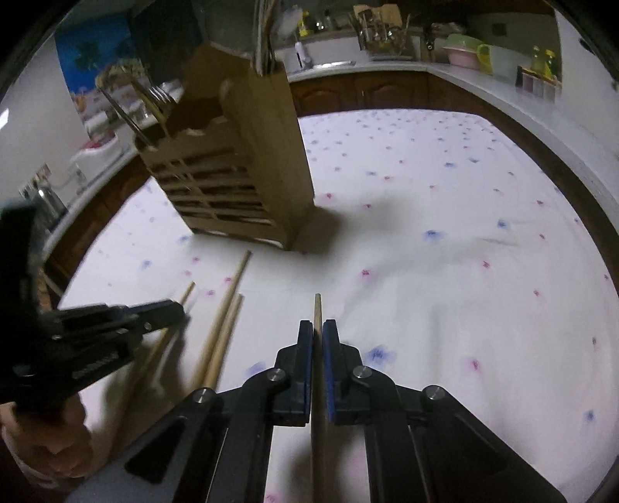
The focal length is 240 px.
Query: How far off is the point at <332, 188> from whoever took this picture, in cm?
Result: 23.8 cm
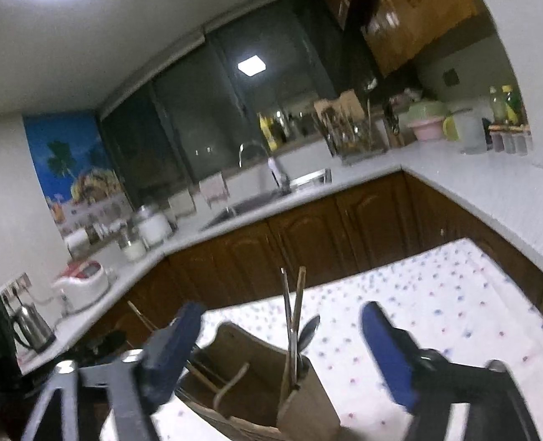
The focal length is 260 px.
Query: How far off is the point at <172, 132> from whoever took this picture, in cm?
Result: 198.9 cm
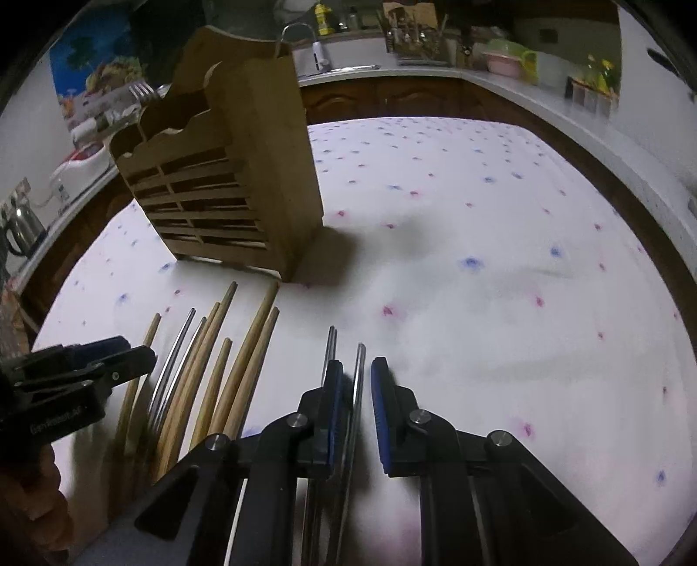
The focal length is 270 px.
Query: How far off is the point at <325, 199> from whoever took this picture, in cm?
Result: 22.7 cm
